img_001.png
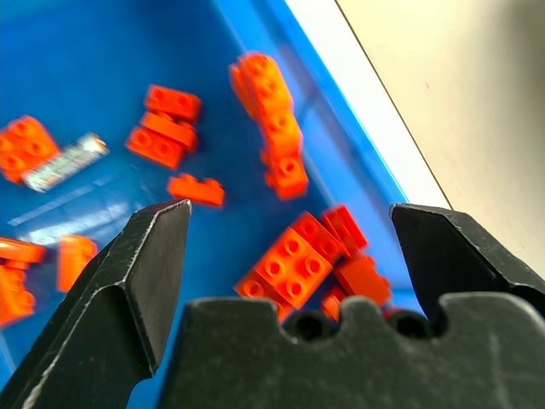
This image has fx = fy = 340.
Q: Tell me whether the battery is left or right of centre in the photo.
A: left
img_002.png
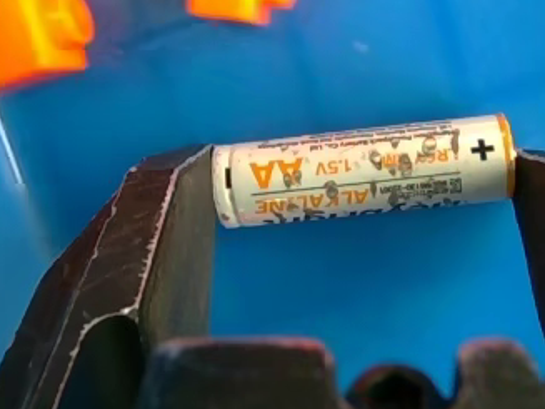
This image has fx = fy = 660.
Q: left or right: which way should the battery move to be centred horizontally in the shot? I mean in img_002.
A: left
